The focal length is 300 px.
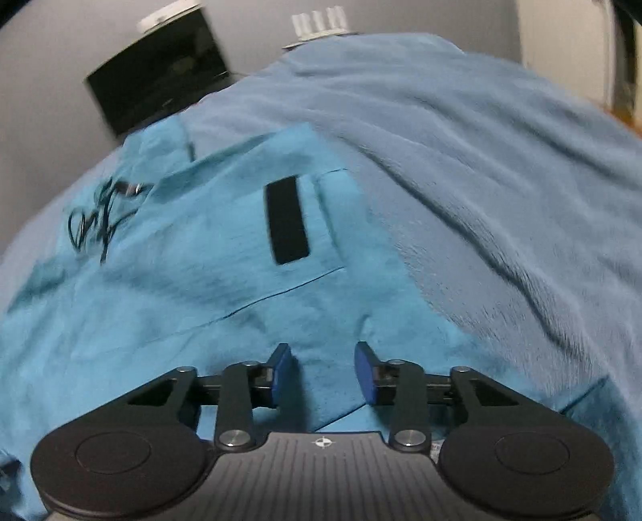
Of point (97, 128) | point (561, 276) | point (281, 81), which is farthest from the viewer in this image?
point (97, 128)

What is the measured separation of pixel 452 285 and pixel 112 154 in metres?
1.000

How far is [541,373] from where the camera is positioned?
0.132 meters

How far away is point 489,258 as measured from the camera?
7.18 inches

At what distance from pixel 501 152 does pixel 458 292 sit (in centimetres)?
15.9

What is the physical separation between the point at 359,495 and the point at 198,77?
5.844 feet

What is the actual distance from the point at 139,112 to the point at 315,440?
73.77 inches

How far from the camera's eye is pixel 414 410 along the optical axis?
0.069 metres

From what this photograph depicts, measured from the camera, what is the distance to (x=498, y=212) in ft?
0.633

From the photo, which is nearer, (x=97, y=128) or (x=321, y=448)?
(x=321, y=448)

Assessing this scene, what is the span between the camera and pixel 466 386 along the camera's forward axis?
0.261ft

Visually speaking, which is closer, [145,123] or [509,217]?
[509,217]

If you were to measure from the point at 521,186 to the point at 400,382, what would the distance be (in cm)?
21.7

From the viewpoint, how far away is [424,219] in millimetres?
222

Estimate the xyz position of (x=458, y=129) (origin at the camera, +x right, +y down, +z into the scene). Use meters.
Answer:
(0.137, -0.159, 0.254)

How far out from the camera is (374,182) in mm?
256

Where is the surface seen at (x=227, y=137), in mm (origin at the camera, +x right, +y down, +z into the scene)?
(-166, -254, 452)

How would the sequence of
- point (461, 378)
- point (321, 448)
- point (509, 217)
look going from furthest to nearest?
point (509, 217) > point (461, 378) > point (321, 448)

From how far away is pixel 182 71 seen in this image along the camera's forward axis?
3.829 ft

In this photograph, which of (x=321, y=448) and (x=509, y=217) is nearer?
(x=321, y=448)

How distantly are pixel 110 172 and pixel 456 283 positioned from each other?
773 mm

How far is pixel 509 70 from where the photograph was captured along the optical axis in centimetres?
27.5

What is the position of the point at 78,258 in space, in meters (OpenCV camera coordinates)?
(-0.372, -0.040, 0.341)
